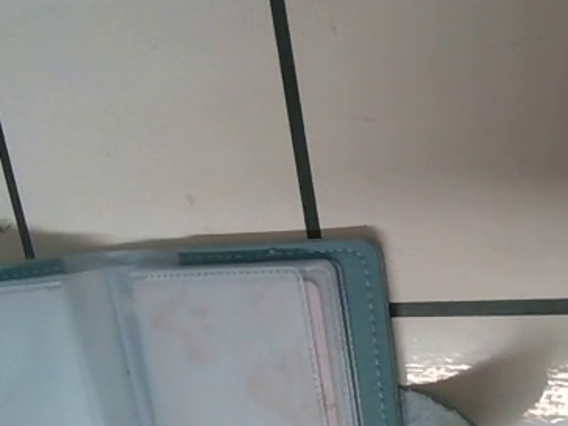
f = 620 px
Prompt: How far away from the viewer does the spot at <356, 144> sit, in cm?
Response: 14.9 cm

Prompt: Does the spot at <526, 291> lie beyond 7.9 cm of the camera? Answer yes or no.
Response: yes

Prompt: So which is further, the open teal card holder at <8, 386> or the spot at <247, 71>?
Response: the open teal card holder at <8, 386>

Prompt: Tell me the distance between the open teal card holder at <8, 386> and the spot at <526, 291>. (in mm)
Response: 153 mm

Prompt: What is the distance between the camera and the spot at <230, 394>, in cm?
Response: 17.1 cm

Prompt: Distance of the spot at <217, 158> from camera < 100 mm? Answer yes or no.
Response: no

